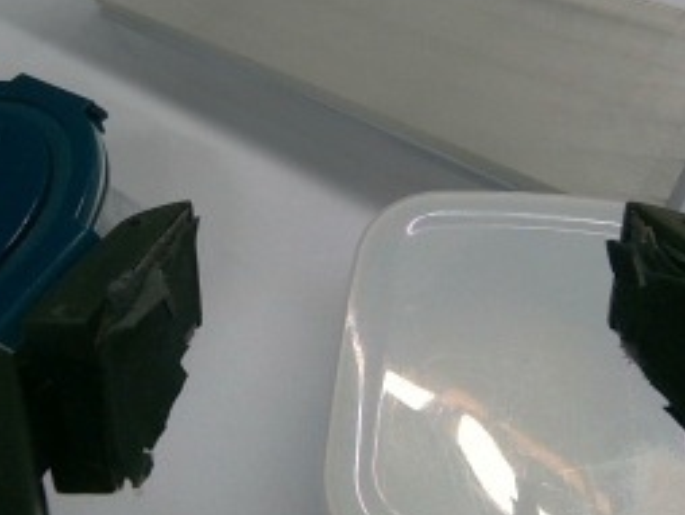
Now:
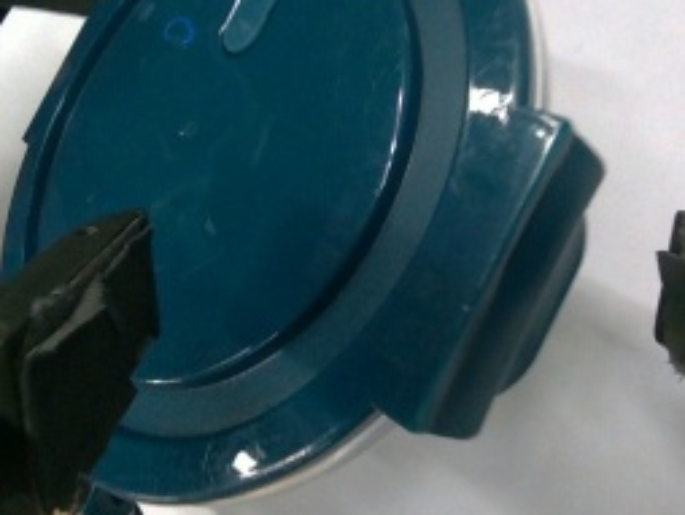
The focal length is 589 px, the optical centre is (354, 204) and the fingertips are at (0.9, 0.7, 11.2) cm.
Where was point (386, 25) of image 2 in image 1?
[39, 176]
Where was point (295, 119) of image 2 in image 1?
out of view
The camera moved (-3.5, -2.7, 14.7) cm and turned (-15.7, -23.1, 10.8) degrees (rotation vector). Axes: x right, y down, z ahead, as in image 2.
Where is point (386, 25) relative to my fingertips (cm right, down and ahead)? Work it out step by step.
Match in image 1: (39, 176)
Lens distortion: small
Corrected for the turn = (39, 176) rotated by (15.7, 23.1, -10.8) degrees = (282, 55)
Parallax in x = 282 − 386 = -104 px
Pixels from centre = 282 − 354 = -72 px
Depth = (focal length × move right − pixels from centre × move ahead) / parallax = (589 × (-3.5) − (-72) × 14.7) / (-104) = (-2061.5 − (-1058.4)) / (-104) = -1003.1 / (-104) = 9.6 cm
Right of the camera = (x − centre x) × depth / focal length = (386 − 354) × 9.6 / 589 = 0.5 cm
Down from the camera = (y − centre y) × depth / focal length = (25 − 204) × 9.6 / 589 = -2.9 cm
Offset = (right, down, depth) − fingertips = (0.5, -2.9, 9.6) − (0.9, 0.7, 11.2) = (-0.4, -3.6, -1.6) cm
Between the fingers? no
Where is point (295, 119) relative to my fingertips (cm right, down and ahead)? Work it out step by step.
Match in image 1: out of view, so can't triangulate
Depth ≈ 11.0 cm
Right of the camera = (x − centre x) × depth / focal length = (295 − 354) × 11.0 / 589 = -1.1 cm
Down from the camera = (y − centre y) × depth / focal length = (119 − 204) × 11.0 / 589 = -1.6 cm
Offset = (right, down, depth) − fingertips = (-1.1, -1.6, 11.0) − (0.9, 0.7, 11.2) = (-2.0, -2.3, -0.2) cm
Between the fingers? no
